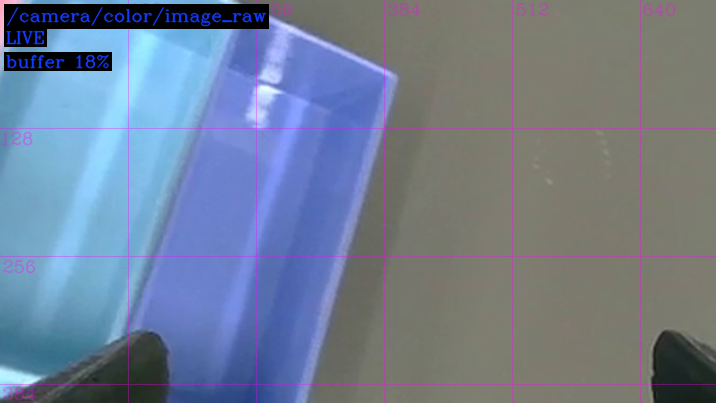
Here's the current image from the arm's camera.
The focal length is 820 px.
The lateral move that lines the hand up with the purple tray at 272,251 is 72 mm to the left.
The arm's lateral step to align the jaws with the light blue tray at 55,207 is 161 mm to the left.
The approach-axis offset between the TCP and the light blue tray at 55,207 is 161 mm.
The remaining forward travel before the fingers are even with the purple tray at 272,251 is 171 mm.
